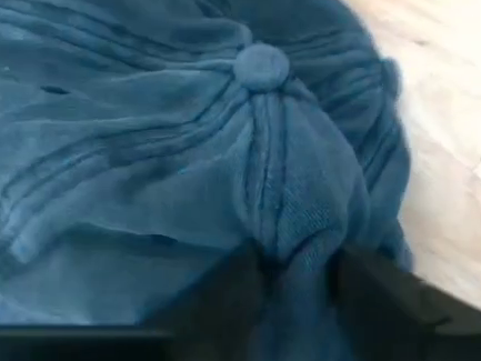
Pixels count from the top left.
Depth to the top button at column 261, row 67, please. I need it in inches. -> It's 4.5 inches away.
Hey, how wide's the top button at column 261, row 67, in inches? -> Maybe 0.7 inches.
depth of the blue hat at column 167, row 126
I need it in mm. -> It's about 115 millimetres away.
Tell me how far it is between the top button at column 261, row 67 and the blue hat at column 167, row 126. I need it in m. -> My estimate is 0.036 metres.
